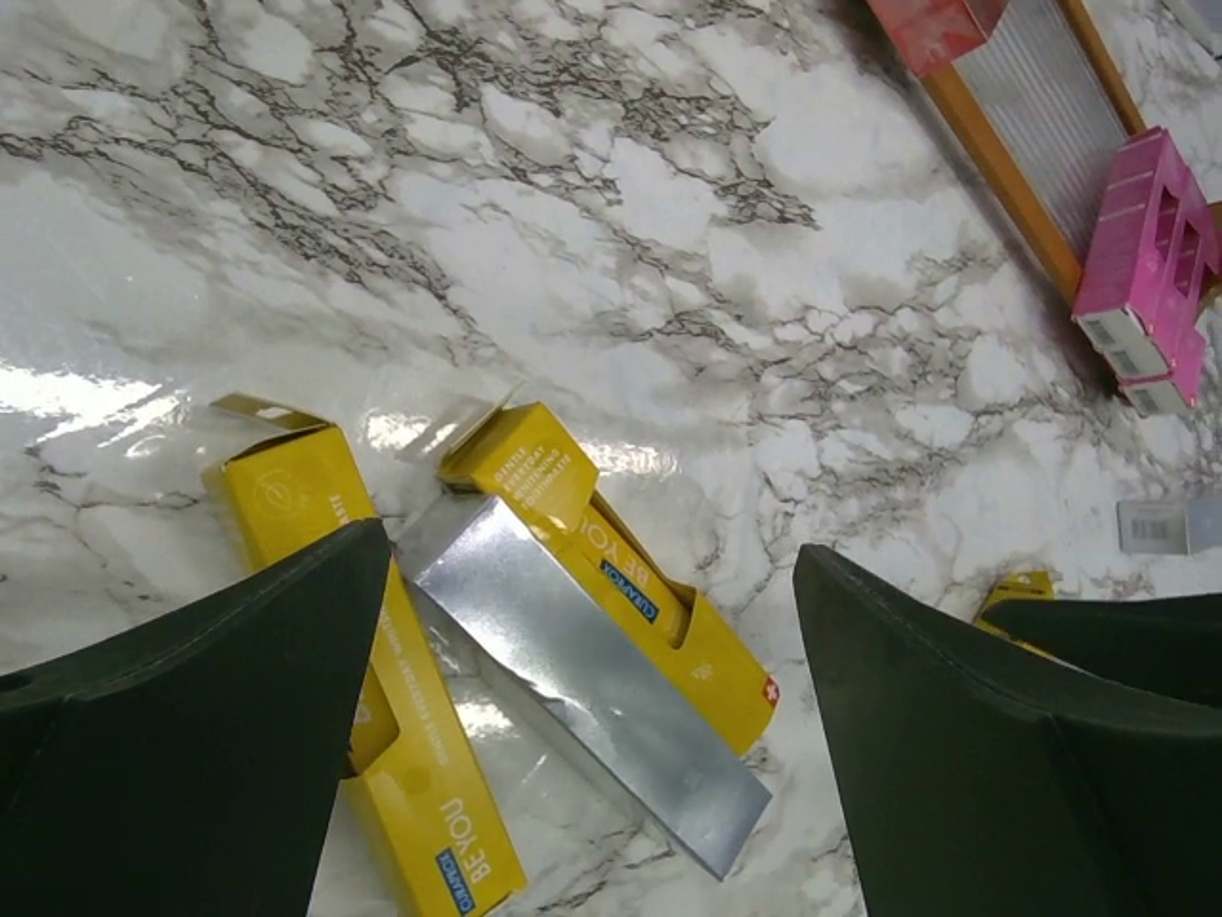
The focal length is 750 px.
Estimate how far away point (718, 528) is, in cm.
33.8
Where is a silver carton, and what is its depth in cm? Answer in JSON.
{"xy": [569, 669], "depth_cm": 24.2}
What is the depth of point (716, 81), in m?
0.347
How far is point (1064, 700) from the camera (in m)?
0.072
